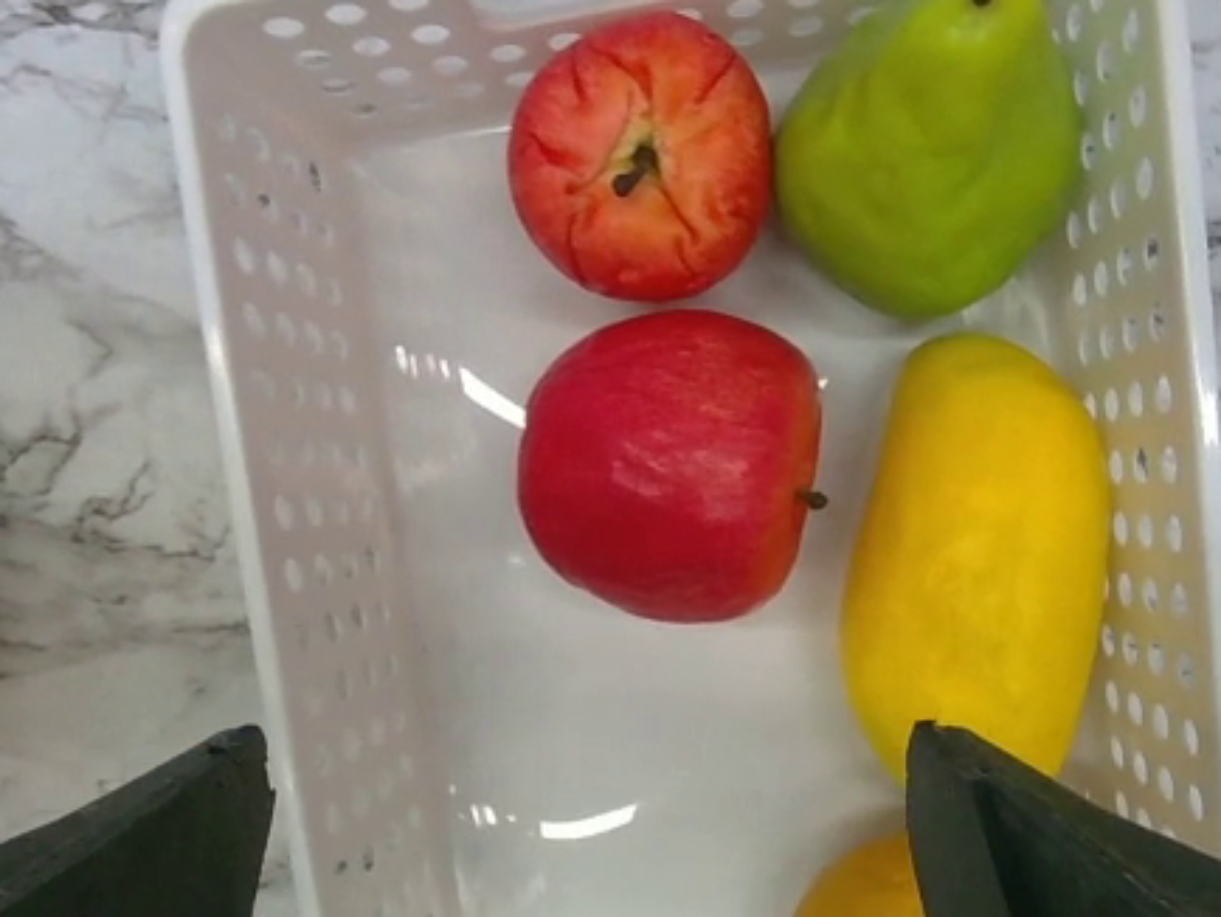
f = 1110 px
Query: If this photo were flipped vertically, which side of the yellow fruit near (980, 558) would the red apple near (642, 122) appear on, left or right?
Result: left
Query: Does dragging the yellow fruit near (980, 558) rightward take it away from the middle of the image?
Result: yes
Query: Which word wrongly describes where the green fruit near (929, 142) is relative to the red apple, left or right?
Result: left
Query: If the image were displayed upside down on a monitor, which of the yellow fruit near (980, 558) or the red apple would a viewer see further down the screen?
Result: the red apple
Query: If the robot collected items in top-down order as shown in the photo, which of the red apple or the yellow fruit near (980, 558) would be collected later?
Result: the yellow fruit
